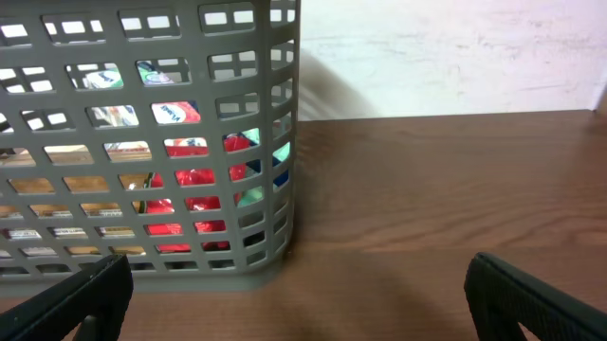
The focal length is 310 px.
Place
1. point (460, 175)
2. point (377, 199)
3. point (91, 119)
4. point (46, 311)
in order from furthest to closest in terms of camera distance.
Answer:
1. point (460, 175)
2. point (377, 199)
3. point (91, 119)
4. point (46, 311)

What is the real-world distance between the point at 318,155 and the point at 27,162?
373 millimetres

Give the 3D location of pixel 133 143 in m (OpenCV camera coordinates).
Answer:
(-0.107, -0.016, 0.196)

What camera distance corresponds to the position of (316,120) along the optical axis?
62.6 centimetres

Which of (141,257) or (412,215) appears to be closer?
(141,257)

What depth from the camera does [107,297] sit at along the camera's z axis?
0.083 meters

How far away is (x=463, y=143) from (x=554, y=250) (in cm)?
23.9

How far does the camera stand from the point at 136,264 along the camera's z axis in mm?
261

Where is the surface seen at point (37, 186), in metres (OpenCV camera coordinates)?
(-0.187, 0.012, 0.217)

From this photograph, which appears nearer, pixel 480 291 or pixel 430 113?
pixel 480 291

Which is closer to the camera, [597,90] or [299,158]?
[299,158]

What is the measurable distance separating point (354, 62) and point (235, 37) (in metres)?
0.460

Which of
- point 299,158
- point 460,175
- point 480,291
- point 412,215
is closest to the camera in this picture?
point 480,291

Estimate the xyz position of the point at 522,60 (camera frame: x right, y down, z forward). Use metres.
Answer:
(0.404, -0.199, 0.556)

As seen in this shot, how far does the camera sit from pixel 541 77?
1.876ft

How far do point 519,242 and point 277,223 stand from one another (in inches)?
10.25

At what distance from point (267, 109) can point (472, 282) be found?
133 millimetres

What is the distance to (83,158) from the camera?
189 millimetres

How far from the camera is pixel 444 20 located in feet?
1.718

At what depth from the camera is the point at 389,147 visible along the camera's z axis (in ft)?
1.689

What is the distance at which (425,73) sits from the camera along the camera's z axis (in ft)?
1.883

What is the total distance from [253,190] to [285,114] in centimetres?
6.3

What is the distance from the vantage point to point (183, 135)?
174 mm
